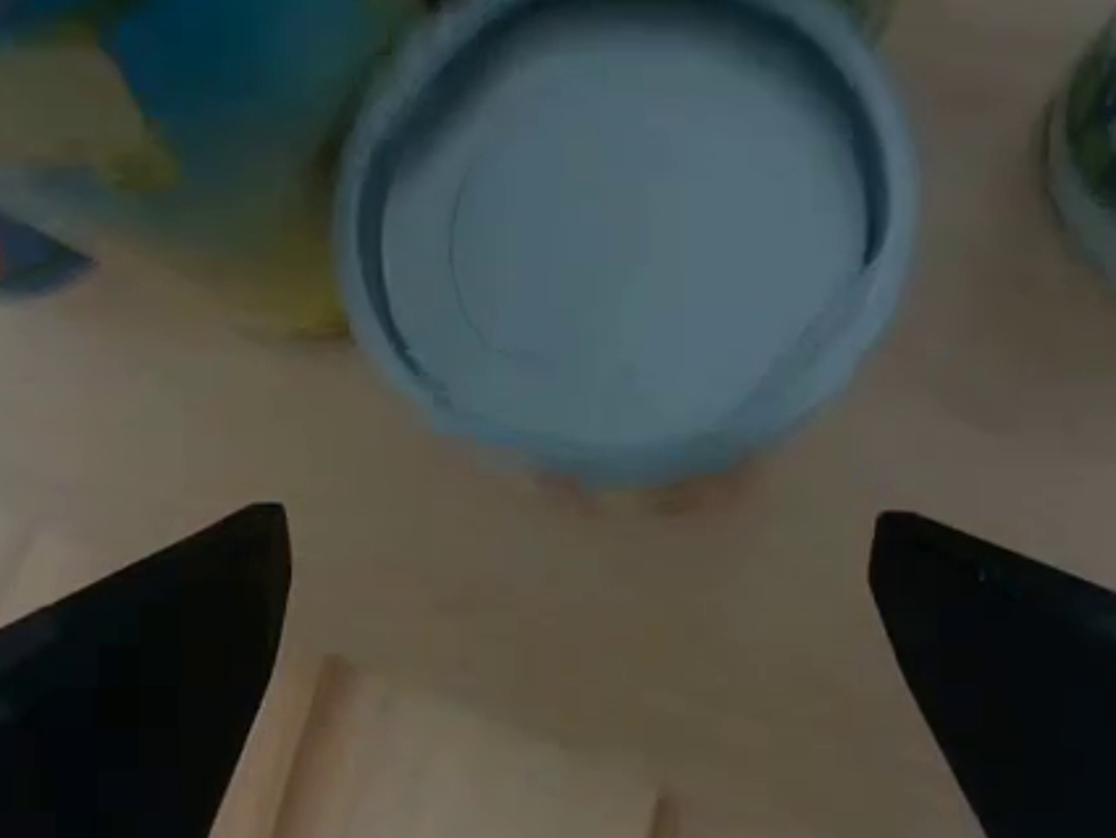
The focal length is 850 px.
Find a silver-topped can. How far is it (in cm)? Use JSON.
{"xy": [626, 221], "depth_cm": 10.1}
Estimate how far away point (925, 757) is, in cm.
13.3
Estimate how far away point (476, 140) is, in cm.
10.4
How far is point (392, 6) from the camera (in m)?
0.11
